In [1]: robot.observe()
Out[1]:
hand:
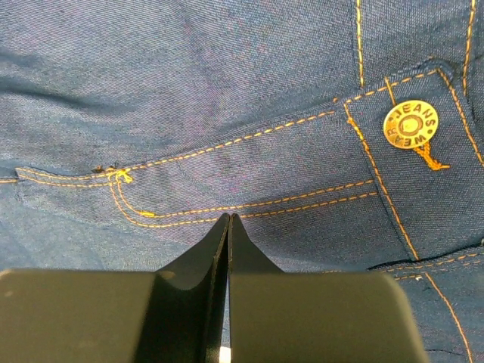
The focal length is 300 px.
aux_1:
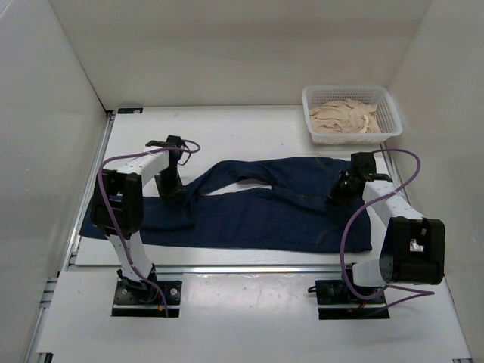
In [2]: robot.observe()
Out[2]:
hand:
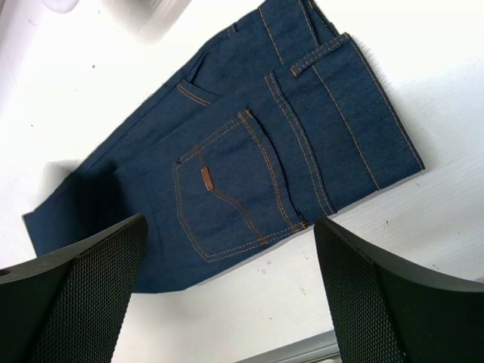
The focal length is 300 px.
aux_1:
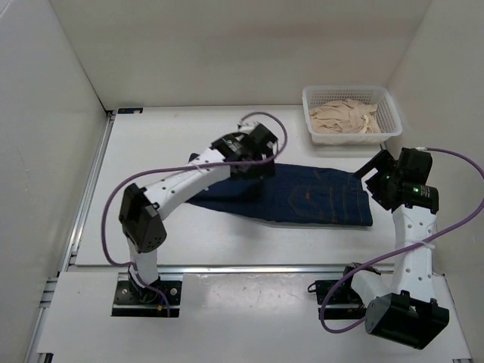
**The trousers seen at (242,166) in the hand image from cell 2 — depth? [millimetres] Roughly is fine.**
Maybe 337 mm.

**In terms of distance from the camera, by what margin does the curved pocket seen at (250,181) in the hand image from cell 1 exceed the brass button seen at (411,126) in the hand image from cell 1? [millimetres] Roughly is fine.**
The curved pocket seen at (250,181) in the hand image from cell 1 is 36 mm farther back.

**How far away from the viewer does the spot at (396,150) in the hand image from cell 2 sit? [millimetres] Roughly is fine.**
Looks like 248 mm.

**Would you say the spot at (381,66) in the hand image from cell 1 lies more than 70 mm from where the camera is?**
Yes

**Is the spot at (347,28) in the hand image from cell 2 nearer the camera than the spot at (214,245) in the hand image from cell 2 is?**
Yes

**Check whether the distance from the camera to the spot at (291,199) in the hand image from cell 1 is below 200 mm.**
Yes

